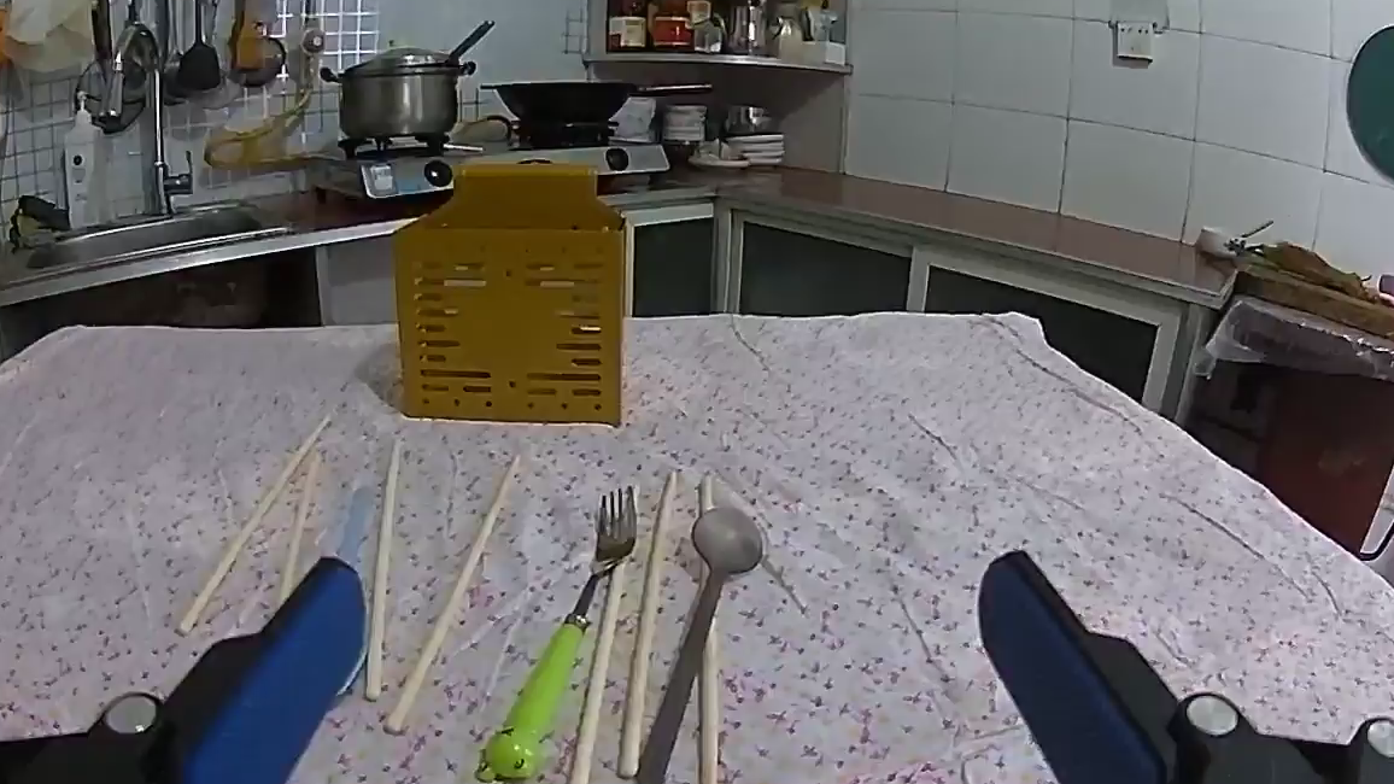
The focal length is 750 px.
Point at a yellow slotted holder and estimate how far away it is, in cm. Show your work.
Location: (513, 321)
Opposite edges: (395, 290), (629, 294)
Size in the image = √((629 - 395)² + (294 - 290)²) = 234 px
Actual size ≈ 15.6 cm
Depth = focal length × actual size / size in the image = 750 × 15.6 / 234 = 50.0 cm
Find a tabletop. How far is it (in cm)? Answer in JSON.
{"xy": [908, 417], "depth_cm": 50.5}
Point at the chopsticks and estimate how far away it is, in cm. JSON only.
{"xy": [452, 601], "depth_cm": 30.9}
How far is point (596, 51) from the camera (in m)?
2.03
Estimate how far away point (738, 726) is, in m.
0.25
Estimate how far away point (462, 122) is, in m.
1.78
